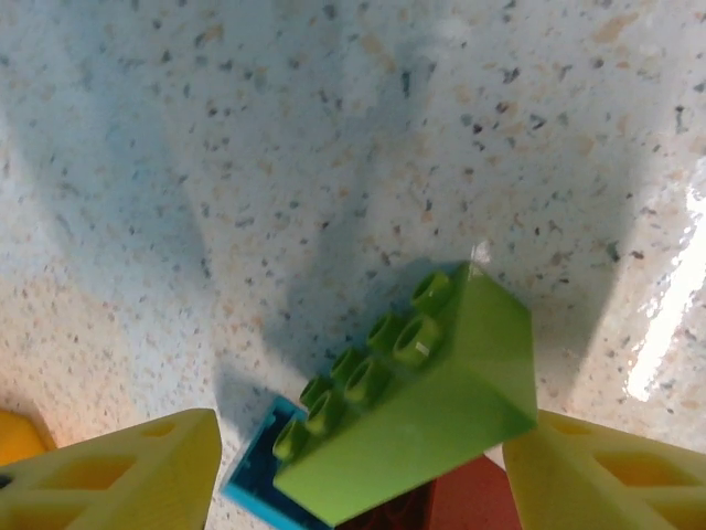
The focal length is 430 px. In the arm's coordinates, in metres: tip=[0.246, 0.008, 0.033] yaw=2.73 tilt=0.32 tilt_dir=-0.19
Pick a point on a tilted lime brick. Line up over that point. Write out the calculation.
Tilted lime brick: pixel (430, 410)
Going straight down, the gripper lands at: (361, 430)
Error right in the image ≈ 0.015 m
Error up in the image ≈ 0.018 m
Image right, in the arm's axes = (cos(yaw), sin(yaw)) = (cos(2.73), sin(2.73)) = (-0.916, 0.400)
Image up, in the arm's axes = (-sin(yaw), cos(yaw)) = (-0.400, -0.916)
Move = error right × image right + error up × image up = 0.015 × (-0.916, 0.400) + 0.018 × (-0.400, -0.916) = (-0.021, -0.010) m
Goal = tip + move = (0.246, 0.008) + (-0.021, -0.010) = (0.225, -0.002) m
Distance to move = √((-0.021)² + (-0.010)²) = 0.023 m
Lined up already (within 0.02 m)? 0.023 ≥ 0.02, so no
